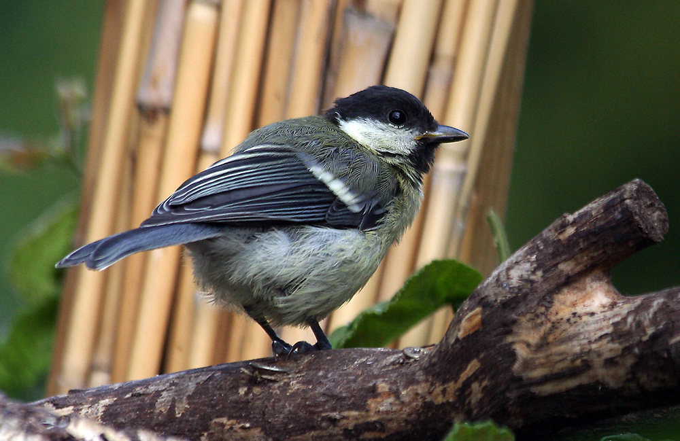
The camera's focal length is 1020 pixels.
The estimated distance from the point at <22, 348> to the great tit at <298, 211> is 13.6 cm.
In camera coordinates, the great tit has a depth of 28.7 cm.
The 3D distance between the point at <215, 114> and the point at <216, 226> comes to 6.2 cm.
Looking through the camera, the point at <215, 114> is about 32.9 cm away.
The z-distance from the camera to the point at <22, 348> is 36.3 cm.
